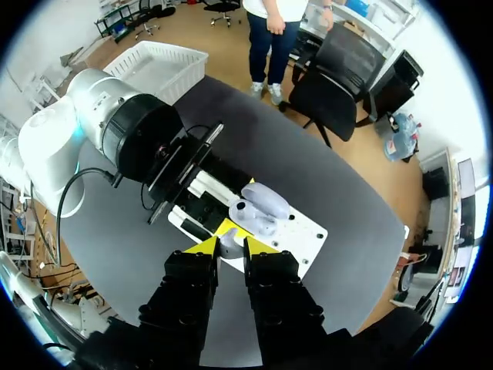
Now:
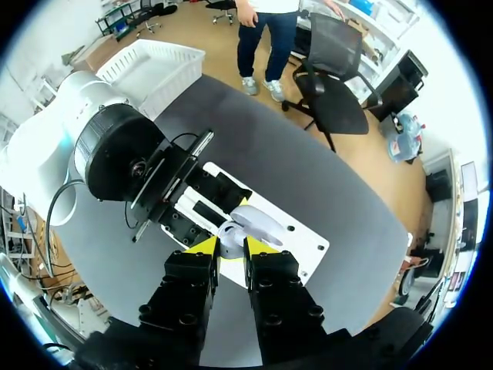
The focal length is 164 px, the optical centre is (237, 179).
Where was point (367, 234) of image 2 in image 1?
[364, 225]
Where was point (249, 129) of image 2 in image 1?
[250, 126]
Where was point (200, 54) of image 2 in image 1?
[203, 56]
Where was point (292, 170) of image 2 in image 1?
[291, 164]
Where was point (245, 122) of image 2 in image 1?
[247, 119]
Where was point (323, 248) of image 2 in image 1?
[322, 236]
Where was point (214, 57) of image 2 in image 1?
[212, 59]
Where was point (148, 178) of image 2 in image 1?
[166, 163]
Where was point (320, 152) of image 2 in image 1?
[319, 149]
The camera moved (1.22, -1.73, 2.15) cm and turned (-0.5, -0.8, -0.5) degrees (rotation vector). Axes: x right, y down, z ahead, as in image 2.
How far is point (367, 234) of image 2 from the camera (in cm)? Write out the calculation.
Match in image 1: (364, 225)
Lens distortion: too large to triangulate
Estimated depth: about 29.0 cm
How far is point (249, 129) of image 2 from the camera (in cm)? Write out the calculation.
Match in image 1: (250, 126)
Lens distortion: small
Without the rotation = (250, 126) rotated by (0.5, 0.8, 0.5) degrees = (253, 124)
Disparity in y = 124 - 129 = -5 px, too small to triangulate
Estimated depth: about 33.6 cm
